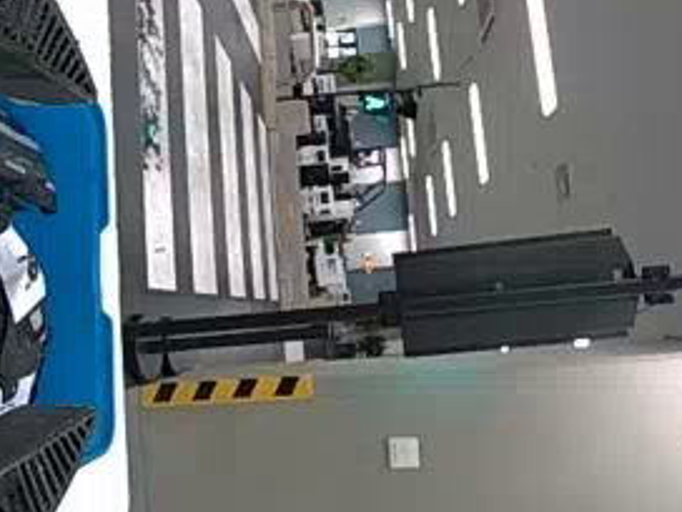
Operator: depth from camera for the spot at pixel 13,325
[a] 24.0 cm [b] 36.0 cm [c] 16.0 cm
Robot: b
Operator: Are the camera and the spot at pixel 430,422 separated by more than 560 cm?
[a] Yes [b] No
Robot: b
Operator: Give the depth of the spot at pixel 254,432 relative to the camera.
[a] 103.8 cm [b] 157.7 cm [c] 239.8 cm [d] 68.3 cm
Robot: c
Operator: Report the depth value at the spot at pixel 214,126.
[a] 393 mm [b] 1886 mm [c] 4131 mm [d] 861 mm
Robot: c
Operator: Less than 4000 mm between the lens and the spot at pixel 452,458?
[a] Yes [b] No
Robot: a
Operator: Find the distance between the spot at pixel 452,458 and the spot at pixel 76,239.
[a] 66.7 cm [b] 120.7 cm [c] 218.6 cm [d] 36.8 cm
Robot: c
